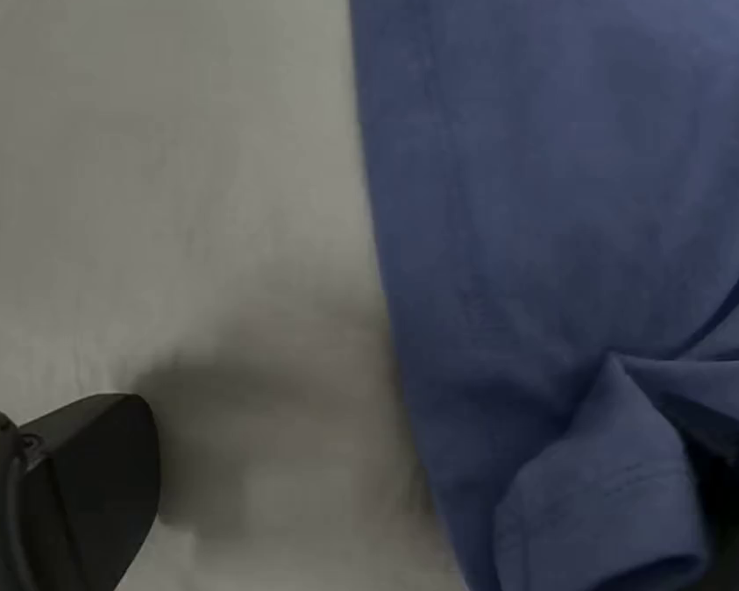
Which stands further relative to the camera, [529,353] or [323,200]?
[529,353]

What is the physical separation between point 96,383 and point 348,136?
0.08m

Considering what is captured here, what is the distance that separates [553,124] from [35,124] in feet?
0.50

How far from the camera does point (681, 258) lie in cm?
14.6

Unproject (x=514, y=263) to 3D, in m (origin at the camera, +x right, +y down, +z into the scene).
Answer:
(0.040, -0.008, 0.135)

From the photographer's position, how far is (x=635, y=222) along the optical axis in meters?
0.15

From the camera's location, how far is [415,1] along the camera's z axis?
0.12 meters

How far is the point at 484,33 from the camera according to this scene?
0.393ft

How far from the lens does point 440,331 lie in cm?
12.2

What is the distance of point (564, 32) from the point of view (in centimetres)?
14.8

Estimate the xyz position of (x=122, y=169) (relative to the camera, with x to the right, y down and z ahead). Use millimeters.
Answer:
(-58, -27, 104)

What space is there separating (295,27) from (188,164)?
4.4cm

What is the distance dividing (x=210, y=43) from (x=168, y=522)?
4.47 inches

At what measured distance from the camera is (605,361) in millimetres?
138

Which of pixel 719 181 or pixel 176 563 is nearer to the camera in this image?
pixel 176 563

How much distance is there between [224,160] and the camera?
4.12 inches

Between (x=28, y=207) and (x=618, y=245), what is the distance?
0.17 meters

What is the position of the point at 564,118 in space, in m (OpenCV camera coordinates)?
(0.065, -0.056, 0.147)

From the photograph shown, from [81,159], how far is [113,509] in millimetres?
84

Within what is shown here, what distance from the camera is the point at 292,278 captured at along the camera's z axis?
4.08 inches
